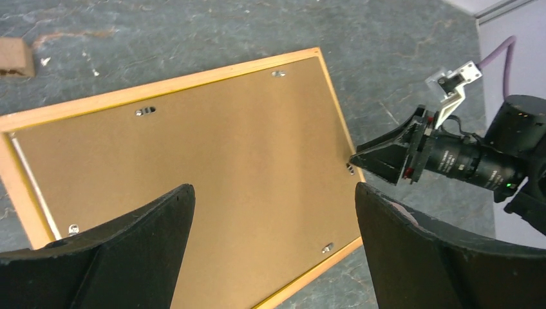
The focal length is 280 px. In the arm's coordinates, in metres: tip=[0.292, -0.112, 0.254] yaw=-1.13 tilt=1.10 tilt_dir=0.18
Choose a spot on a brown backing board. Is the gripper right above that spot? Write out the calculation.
Brown backing board: pixel (243, 136)
Going straight down, the gripper lands at: (191, 195)
Offset right in the picture ≈ 0.069 m
Offset up in the picture ≈ 0.083 m
Picture right, in the arm's axes = (cos(yaw), sin(yaw)) = (cos(-1.13), sin(-1.13)) = (0.427, -0.904)
Picture up, in the arm's axes = (-sin(yaw), cos(yaw)) = (0.904, 0.427)
Move = offset right × picture right + offset up × picture up = 0.069 × (0.427, -0.904) + 0.083 × (0.904, 0.427) = (0.104, -0.027) m
Target = tip + move = (0.292, -0.112) + (0.104, -0.027) = (0.396, -0.139) m
Length of the move = √(0.104² + (-0.027)²) = 0.107 m
Lined up (within 0.02 m)? 0.107 ≥ 0.02, so no
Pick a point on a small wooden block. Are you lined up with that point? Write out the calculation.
Small wooden block: pixel (16, 54)
Going straight down, the gripper lands at: (191, 195)
Offset right in the picture ≈ -0.179 m
Offset up in the picture ≈ 0.136 m
Picture right, in the arm's axes = (cos(yaw), sin(yaw)) = (cos(-1.13), sin(-1.13)) = (0.427, -0.904)
Picture up, in the arm's axes = (-sin(yaw), cos(yaw)) = (0.904, 0.427)
Move = offset right × picture right + offset up × picture up = -0.179 × (0.427, -0.904) + 0.136 × (0.904, 0.427) = (0.047, 0.220) m
Target = tip + move = (0.292, -0.112) + (0.047, 0.220) = (0.339, 0.108) m
Length of the move = √(0.047² + 0.220²) = 0.225 m
Lined up (within 0.02 m)? 0.225 ≥ 0.02, so no
